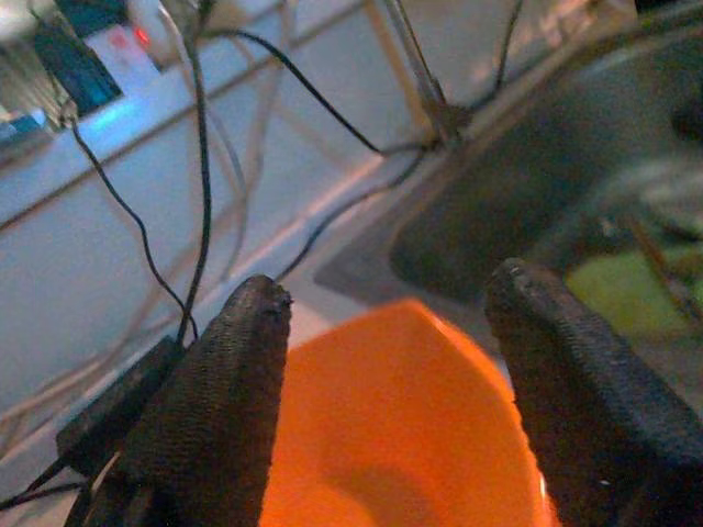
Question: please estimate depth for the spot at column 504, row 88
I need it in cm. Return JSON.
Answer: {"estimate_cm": 63.4}

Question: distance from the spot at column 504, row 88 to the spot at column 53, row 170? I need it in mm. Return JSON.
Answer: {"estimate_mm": 571}

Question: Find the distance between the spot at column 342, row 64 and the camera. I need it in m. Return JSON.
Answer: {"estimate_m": 0.509}

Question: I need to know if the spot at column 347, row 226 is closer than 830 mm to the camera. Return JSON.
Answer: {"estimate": true}

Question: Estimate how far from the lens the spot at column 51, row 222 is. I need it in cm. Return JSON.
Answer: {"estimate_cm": 38.4}

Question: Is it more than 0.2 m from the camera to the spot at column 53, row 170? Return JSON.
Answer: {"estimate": true}

